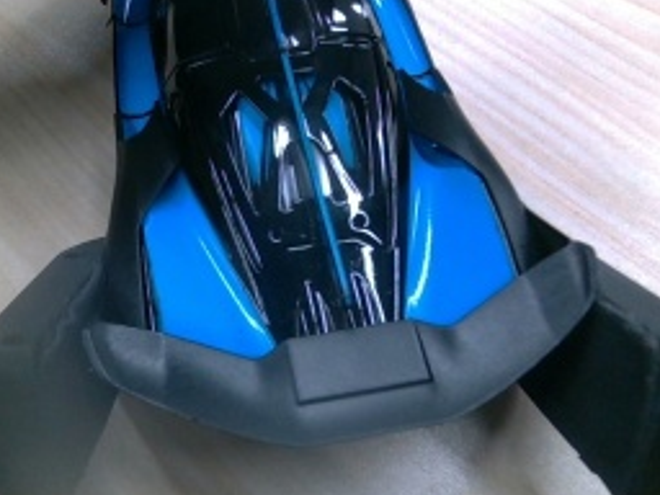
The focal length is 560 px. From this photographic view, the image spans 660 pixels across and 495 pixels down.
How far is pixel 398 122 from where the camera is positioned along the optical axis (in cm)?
8.3

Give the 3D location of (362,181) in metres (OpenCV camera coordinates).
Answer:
(0.004, -0.009, 0.077)

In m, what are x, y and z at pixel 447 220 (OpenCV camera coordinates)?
(0.015, -0.004, 0.077)

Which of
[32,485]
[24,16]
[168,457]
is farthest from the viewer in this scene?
[24,16]

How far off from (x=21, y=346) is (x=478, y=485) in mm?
75

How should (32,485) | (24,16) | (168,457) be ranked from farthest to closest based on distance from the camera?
(24,16) > (168,457) > (32,485)

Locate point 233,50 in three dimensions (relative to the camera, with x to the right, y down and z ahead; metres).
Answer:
(-0.014, -0.029, 0.082)

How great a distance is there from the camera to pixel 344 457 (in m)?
0.097

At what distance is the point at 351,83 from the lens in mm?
83

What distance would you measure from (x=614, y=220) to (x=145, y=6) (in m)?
0.105

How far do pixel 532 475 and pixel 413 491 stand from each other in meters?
0.020

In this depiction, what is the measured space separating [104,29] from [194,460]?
0.112 m

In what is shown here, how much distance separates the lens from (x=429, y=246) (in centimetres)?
7.5

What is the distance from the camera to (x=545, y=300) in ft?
0.223

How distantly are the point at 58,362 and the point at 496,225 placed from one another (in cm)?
5.7

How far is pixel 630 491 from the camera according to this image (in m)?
0.070

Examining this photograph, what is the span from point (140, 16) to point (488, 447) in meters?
0.099

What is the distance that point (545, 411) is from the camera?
0.087 meters

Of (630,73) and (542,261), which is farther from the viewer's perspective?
(630,73)

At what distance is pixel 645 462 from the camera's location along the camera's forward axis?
6.8 cm

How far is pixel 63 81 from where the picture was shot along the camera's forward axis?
0.132 m

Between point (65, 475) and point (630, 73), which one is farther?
point (630, 73)

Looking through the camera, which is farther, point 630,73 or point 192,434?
point 630,73
